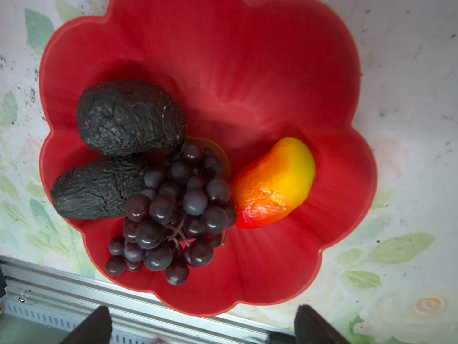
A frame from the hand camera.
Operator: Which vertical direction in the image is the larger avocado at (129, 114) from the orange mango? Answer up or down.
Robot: up
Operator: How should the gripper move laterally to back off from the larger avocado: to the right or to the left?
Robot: right
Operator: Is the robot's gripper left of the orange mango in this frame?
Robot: yes
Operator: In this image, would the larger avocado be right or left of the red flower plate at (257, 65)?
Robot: left
